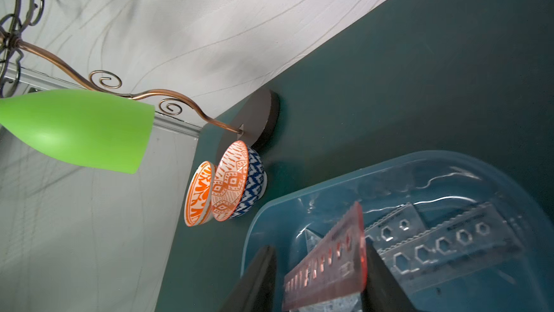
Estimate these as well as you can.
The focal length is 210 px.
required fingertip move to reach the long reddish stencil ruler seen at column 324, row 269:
right by 0.004 meters / down by 0.019 meters / forward by 0.010 meters
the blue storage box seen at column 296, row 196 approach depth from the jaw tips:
0.107 meters
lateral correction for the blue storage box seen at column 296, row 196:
left
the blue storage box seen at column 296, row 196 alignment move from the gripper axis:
left by 0.016 meters / down by 0.055 meters
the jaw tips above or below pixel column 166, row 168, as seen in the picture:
below
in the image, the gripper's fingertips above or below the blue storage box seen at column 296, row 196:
below
